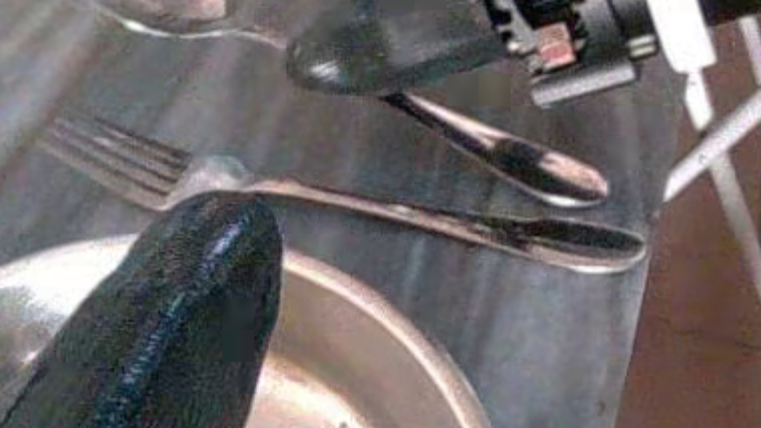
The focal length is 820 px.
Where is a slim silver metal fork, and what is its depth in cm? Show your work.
Pixel: (143, 171)
Edges: (40, 145), (621, 269)
Size in the image = sqrt((621 - 40)^2 + (269 - 145)^2) = 594 px
Physical size: about 18.1 cm
Depth = focal length * physical size / size in the image = 820 * 18.1 / 594 = 25.0 cm
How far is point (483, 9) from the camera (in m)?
0.198
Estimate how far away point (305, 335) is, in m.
0.193
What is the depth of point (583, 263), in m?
0.222
